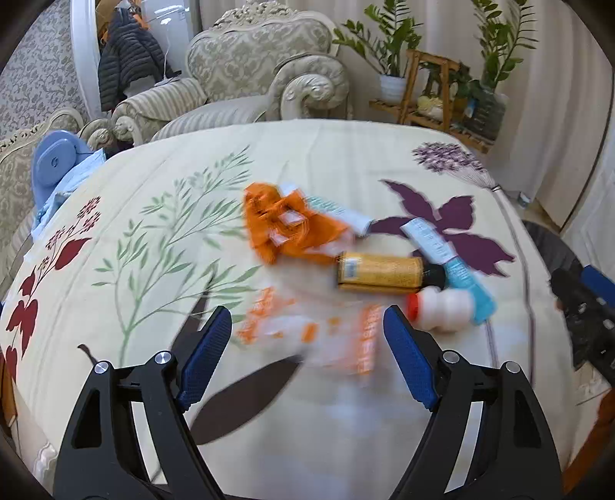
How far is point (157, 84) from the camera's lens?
40.67 inches

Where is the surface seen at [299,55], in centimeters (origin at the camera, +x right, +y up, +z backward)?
(-3.4, 72.8, -68.0)

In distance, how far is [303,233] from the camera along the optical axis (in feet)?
0.458

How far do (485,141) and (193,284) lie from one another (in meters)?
0.995

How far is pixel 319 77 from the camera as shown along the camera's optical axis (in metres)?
0.698

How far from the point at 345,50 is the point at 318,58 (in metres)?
0.770

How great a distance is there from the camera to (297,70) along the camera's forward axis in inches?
27.52

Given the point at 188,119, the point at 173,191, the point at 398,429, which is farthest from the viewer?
the point at 188,119

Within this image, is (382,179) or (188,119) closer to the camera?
(382,179)

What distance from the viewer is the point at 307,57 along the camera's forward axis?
66.8 cm

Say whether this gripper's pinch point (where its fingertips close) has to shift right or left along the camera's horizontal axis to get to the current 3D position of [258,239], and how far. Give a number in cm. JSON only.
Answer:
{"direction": "left", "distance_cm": 3.3}

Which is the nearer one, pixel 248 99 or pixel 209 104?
pixel 248 99

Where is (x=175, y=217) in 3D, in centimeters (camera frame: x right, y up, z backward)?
(-13.3, 3.1, -21.0)

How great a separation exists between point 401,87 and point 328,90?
322mm

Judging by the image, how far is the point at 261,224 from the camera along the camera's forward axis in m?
0.151

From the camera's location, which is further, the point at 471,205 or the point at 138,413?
the point at 471,205

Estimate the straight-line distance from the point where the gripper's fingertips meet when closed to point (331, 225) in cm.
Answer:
5.7

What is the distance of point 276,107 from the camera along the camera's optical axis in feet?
2.666

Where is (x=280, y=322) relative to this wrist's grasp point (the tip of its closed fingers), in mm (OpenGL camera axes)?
(-17, -10, -7)

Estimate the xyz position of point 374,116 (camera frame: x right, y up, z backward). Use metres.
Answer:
(0.420, 0.836, -1.296)

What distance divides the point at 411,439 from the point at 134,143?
59.63 inches

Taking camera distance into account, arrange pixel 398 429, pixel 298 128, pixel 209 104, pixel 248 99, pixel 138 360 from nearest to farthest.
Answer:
1. pixel 398 429
2. pixel 138 360
3. pixel 298 128
4. pixel 248 99
5. pixel 209 104

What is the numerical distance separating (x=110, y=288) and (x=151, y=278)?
0.164 feet

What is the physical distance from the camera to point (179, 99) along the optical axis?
1.085 meters

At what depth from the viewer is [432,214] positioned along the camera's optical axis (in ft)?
0.626

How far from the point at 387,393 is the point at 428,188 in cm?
19.6

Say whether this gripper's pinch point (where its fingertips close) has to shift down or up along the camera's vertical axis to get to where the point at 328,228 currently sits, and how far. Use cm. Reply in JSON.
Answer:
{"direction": "up", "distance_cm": 4.7}
